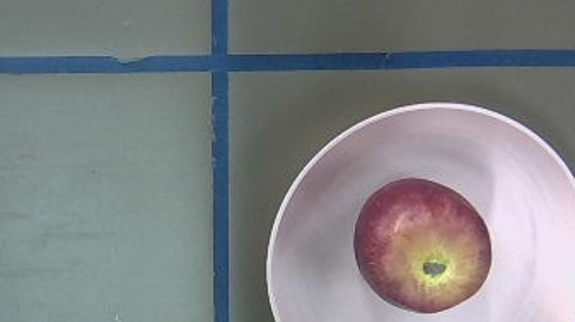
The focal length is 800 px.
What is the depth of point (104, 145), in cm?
48.4
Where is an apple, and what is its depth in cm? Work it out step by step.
Position in the image: (420, 235)
Opposite edges: (371, 196), (471, 296)
Size in pixels = √((471 − 371)² + (296 − 196)²) = 141 px
Actual size ≈ 7.7 cm
Distance = focal length × actual size / size in pixels = 800 × 7.7 / 141 = 43.7 cm
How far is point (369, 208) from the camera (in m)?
0.454
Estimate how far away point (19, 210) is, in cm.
49.2
